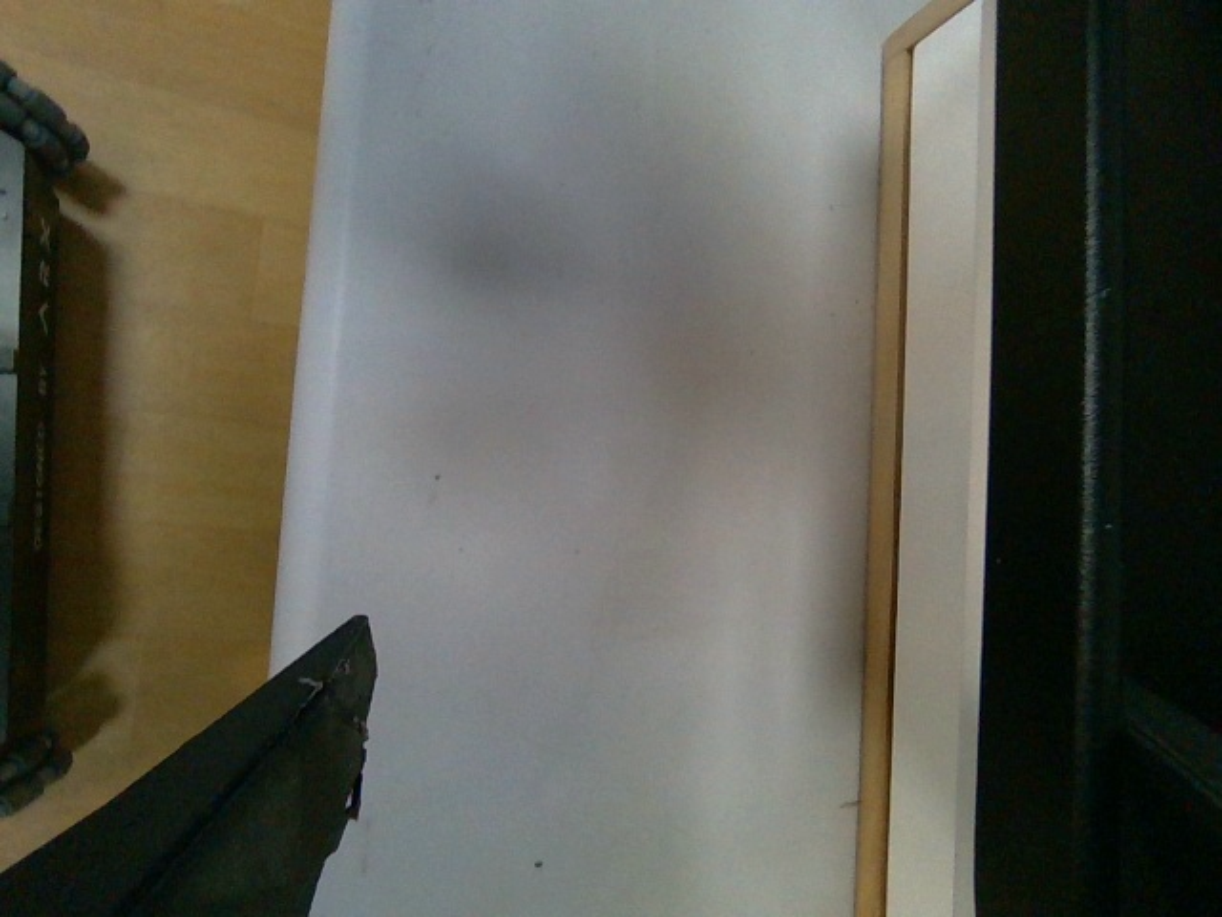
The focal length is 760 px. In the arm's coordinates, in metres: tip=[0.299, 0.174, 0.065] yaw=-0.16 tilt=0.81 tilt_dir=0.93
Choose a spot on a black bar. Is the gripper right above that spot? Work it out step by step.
Black bar: pixel (1089, 480)
Spot straight below the gripper: (436, 614)
Gap right in the image ≈ 0.030 m
Gap up in the image ≈ 0.019 m
Image right, in the arm's axes = (cos(yaw), sin(yaw)) = (cos(-0.16), sin(-0.16)) = (0.987, -0.159)
Image up, in the arm's axes = (-sin(yaw), cos(yaw)) = (0.159, 0.987)
Move = gap right * image right + gap up * image up = 0.030 * (0.987, -0.159) + 0.019 * (0.159, 0.987) = (0.033, 0.014) m
New position = tip + move = (0.299, 0.174) + (0.033, 0.014) = (0.332, 0.188) m
Distance to move = sqrt(0.033^2 + 0.014^2) = 0.036 m
Lined up (within 0.02 m)? 0.036 >= 0.02, so no
